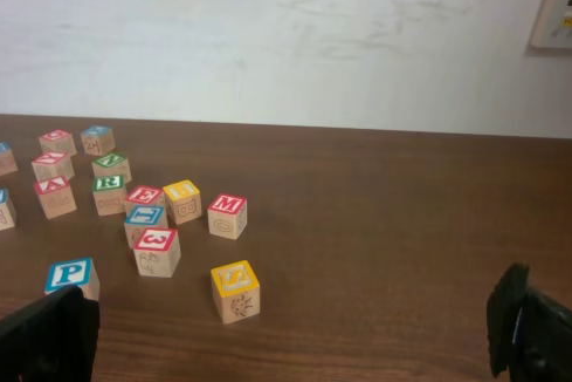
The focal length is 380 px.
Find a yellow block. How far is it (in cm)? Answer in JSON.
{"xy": [235, 280], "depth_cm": 29.0}
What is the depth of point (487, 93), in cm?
58.8
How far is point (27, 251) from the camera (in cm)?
35.7
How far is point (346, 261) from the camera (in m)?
0.355
